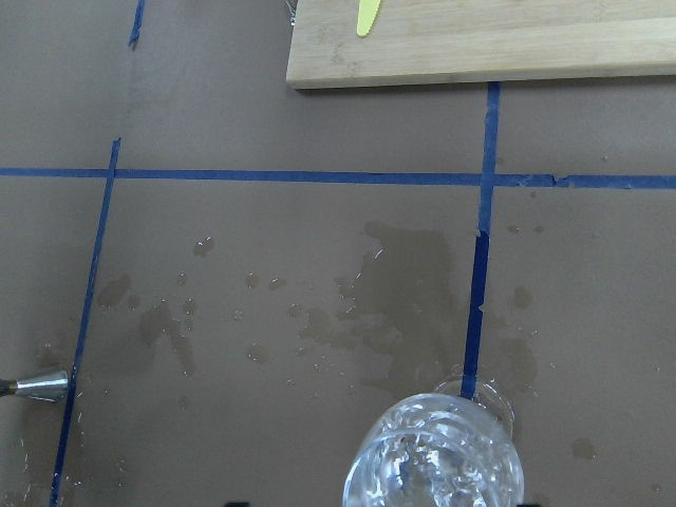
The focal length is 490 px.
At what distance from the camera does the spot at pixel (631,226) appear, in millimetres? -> about 354 millimetres
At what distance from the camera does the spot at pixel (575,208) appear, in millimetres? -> about 369 millimetres
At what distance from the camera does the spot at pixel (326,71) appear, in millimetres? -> about 443 millimetres
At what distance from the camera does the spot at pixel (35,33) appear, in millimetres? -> about 625 millimetres
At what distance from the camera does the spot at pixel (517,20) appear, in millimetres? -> about 389 millimetres
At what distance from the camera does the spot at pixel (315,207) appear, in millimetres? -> about 446 millimetres
